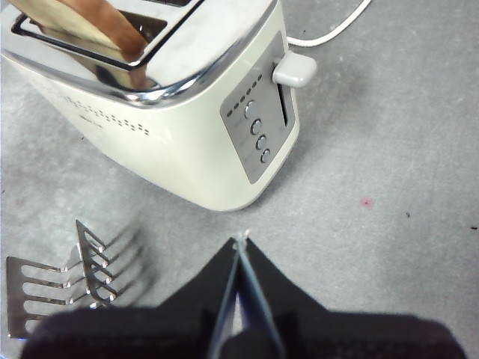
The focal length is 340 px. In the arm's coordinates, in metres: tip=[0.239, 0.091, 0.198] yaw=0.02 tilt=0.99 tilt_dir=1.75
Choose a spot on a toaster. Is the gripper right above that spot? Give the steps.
Toaster: at (205, 126)
Where the gripper would land: (292, 332)
Gap right in the image ≈ -0.038 m
Gap up in the image ≈ 0.106 m
Image right, in the arm's axes = (cos(yaw), sin(yaw)) = (cos(0.02), sin(0.02)) = (1.000, 0.020)
Image up, in the arm's axes = (-sin(yaw), cos(yaw)) = (-0.020, 1.000)
Move = gap right * image right + gap up * image up = -0.038 * (1.000, 0.020) + 0.106 * (-0.020, 1.000) = (-0.040, 0.105) m
Target = tip + move = (0.239, 0.091) + (-0.040, 0.105) = (0.199, 0.196) m
Distance to move = sqrt((-0.040)^2 + 0.105^2) = 0.112 m
Lined up (within 0.02 m)? 0.112 >= 0.02, so no
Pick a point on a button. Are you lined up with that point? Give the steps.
Button: at (257, 125)
Where the gripper would land: (292, 332)
Gap right in the image ≈ -0.008 m
Gap up in the image ≈ 0.136 m
Image right, in the arm's axes = (cos(yaw), sin(yaw)) = (cos(0.02), sin(0.02)) = (1.000, 0.020)
Image up, in the arm's axes = (-sin(yaw), cos(yaw)) = (-0.020, 1.000)
Move = gap right * image right + gap up * image up = -0.008 * (1.000, 0.020) + 0.136 * (-0.020, 1.000) = (-0.011, 0.136) m
Target = tip + move = (0.239, 0.091) + (-0.011, 0.136) = (0.228, 0.227) m
Distance to move = sqrt((-0.011)^2 + 0.136^2) = 0.136 m
Lined up (within 0.02 m)? 0.136 >= 0.02, so no
